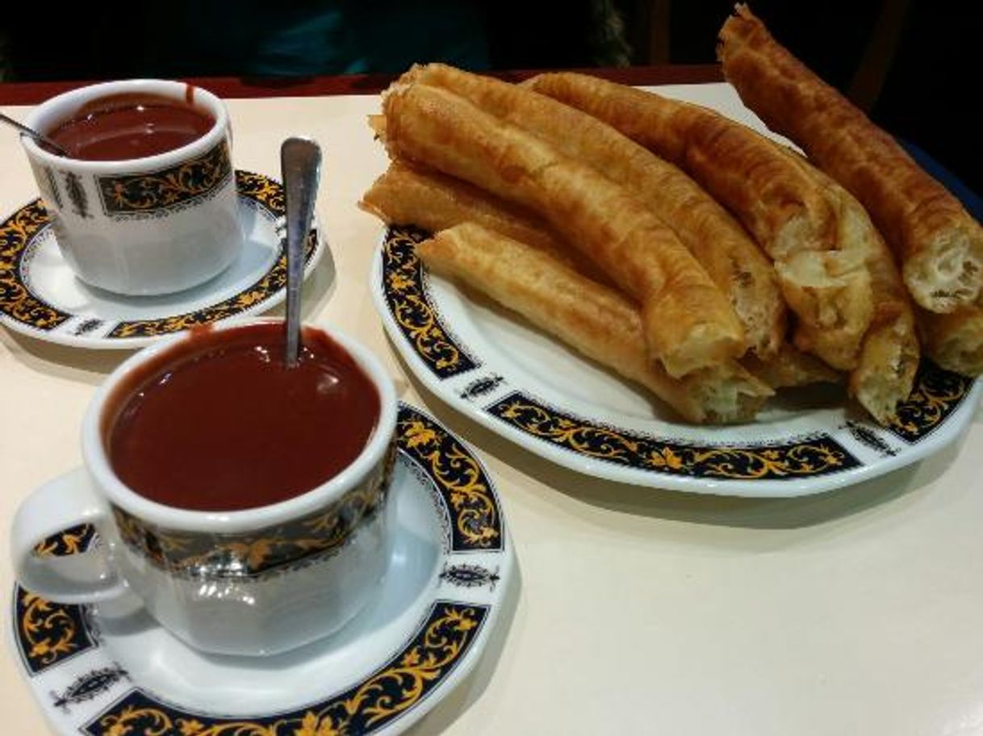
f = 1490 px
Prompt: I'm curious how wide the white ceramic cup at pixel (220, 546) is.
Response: 8.4 cm

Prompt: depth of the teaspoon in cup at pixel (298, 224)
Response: 47.8 cm

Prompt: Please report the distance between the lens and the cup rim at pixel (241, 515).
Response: 36.7 cm

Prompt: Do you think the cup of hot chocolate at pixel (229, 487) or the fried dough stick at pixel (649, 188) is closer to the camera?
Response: The cup of hot chocolate

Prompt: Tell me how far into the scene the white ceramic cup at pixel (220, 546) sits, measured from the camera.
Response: 37.1 cm

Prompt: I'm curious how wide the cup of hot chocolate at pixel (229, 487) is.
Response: 8.6 cm

